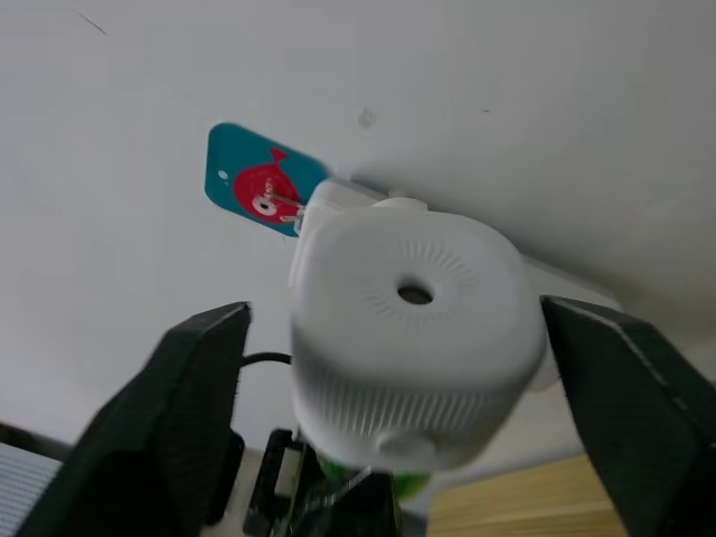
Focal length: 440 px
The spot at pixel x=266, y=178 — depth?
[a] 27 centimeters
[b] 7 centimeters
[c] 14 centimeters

[a] 27 centimeters

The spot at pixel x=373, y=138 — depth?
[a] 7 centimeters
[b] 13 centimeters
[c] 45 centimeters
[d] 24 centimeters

[d] 24 centimeters

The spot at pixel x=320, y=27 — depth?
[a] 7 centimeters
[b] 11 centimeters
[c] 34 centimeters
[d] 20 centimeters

[d] 20 centimeters

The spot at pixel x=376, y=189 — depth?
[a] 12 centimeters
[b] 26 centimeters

[b] 26 centimeters

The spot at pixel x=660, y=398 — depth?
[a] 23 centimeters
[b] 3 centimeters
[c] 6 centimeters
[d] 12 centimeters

[c] 6 centimeters

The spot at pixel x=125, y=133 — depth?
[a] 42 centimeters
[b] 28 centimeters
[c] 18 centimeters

[b] 28 centimeters

